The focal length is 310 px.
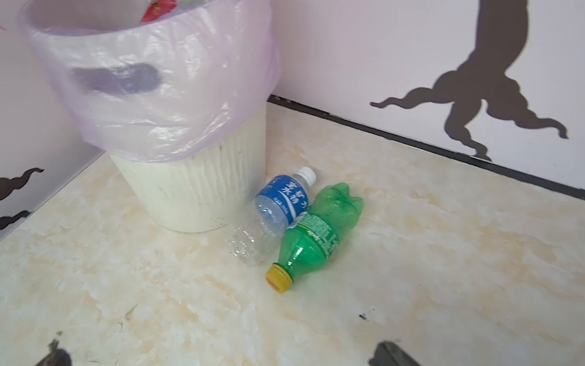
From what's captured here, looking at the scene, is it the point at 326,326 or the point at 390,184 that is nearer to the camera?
the point at 326,326

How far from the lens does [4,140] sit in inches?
17.55

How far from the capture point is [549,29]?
45.9 cm

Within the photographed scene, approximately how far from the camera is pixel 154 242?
441 mm

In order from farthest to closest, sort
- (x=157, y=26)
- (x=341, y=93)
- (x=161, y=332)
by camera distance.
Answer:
(x=341, y=93), (x=161, y=332), (x=157, y=26)

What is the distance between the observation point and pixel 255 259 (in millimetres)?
431

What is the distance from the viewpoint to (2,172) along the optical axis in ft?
1.503

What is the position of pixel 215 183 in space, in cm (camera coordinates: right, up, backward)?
(-10.1, 0.0, -38.6)

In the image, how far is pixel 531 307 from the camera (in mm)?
413

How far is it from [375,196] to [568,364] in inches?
9.66

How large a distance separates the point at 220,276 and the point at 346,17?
430 millimetres

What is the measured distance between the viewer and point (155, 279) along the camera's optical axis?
1.329 feet

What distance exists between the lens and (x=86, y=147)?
59.4 cm

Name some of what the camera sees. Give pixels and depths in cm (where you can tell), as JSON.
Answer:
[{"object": "clear bottle", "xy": [279, 205]}, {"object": "green bottle", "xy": [314, 228], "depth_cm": 39.5}, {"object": "bin", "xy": [191, 189], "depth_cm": 37.5}]

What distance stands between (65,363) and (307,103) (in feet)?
2.070

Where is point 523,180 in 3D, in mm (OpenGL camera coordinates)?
(326, 3, -547)

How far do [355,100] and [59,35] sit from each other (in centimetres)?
50.1

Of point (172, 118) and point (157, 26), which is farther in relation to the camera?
point (172, 118)
